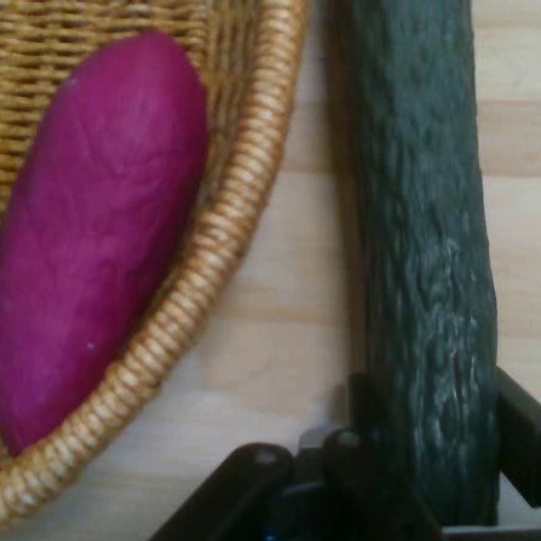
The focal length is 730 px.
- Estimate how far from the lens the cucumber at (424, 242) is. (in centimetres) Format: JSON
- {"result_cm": 16.7}
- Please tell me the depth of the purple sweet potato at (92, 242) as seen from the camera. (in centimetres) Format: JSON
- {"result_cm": 18.5}
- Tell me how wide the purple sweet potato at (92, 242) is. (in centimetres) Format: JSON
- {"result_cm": 4.3}
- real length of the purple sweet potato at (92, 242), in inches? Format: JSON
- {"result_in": 4.4}
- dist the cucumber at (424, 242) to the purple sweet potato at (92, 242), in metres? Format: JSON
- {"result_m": 0.082}
